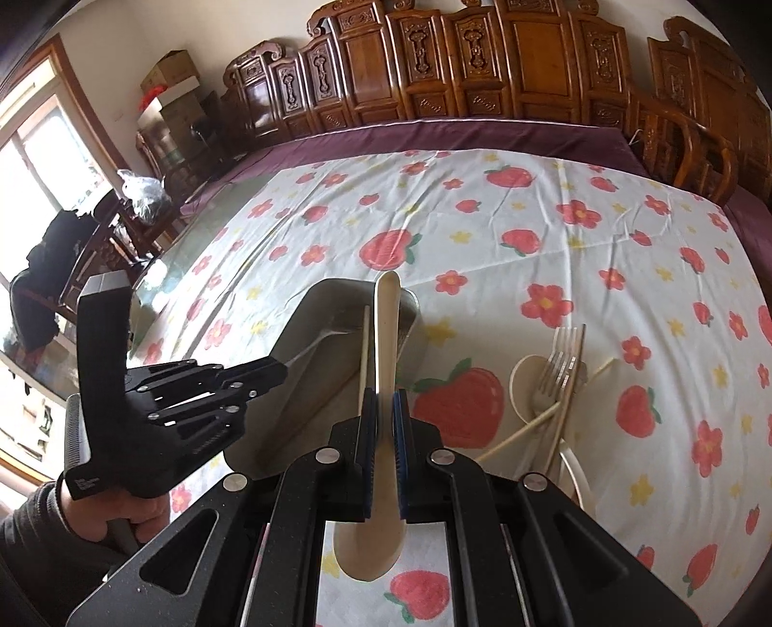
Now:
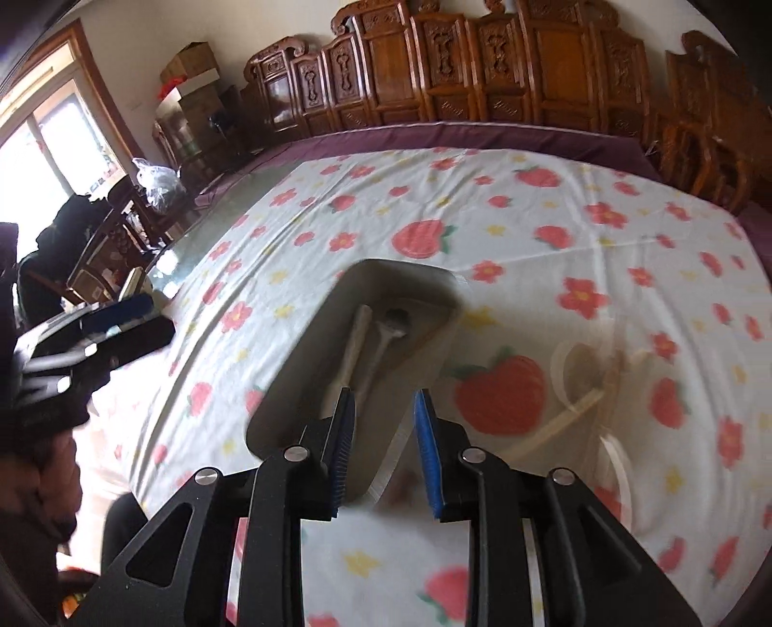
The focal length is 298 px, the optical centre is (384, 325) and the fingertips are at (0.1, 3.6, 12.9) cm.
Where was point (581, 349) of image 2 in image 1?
[542, 360]
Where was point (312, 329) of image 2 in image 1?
[283, 346]
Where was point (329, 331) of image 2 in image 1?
[298, 347]
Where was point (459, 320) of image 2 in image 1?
[419, 333]
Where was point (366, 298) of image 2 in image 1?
[329, 316]
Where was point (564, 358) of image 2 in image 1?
[524, 369]
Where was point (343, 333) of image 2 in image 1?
[310, 350]
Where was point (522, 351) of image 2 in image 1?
[481, 363]
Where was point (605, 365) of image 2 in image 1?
[568, 375]
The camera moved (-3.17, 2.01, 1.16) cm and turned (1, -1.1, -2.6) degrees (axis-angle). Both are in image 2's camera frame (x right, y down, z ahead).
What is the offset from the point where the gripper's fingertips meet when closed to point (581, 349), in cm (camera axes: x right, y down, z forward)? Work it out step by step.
Same point in image 1: (542, 360)
Lens distortion: too large to triangulate
Depth ≈ 20.4 cm
Right of the camera ≈ 16.0 cm
Down from the camera ≈ 1.9 cm
From the fingertips = (right, down, depth) - fingertips = (16.0, 1.9, 20.4) - (0.1, 3.6, 12.9) = (15.9, -1.7, 7.5) cm
Between the fingers? no
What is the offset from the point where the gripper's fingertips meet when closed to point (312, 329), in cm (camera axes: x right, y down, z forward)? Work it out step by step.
Same point in image 1: (283, 346)
Lens distortion: too large to triangulate
Depth ≈ 26.1 cm
Right of the camera = (x - centre x) × depth / focal length = (312 - 384) × 26.1 / 298 = -6.3 cm
Down from the camera = (y - centre y) × depth / focal length = (329 - 325) × 26.1 / 298 = 0.4 cm
From the fingertips = (right, down, depth) - fingertips = (-6.3, 0.4, 26.1) - (0.1, 3.6, 12.9) = (-6.4, -3.2, 13.2) cm
Between the fingers? no
